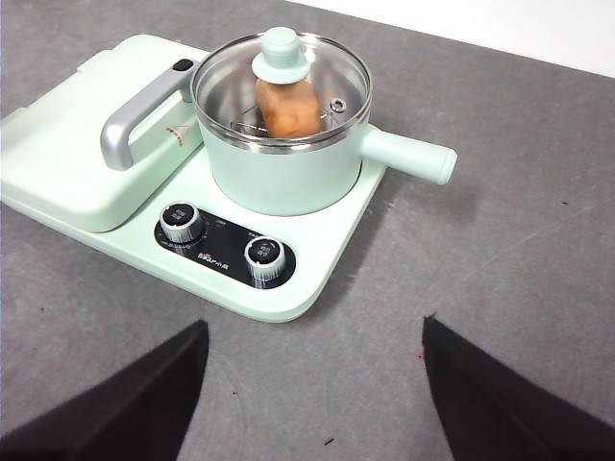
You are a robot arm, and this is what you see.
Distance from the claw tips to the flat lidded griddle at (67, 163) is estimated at 360 millimetres.
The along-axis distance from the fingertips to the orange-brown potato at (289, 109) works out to 279 millimetres.
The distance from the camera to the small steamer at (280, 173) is 358 millimetres.
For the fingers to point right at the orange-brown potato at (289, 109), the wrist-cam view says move up.
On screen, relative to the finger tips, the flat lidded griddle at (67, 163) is higher.
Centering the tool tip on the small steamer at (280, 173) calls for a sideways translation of 30 millimetres left.
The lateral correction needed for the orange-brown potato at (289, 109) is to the left.
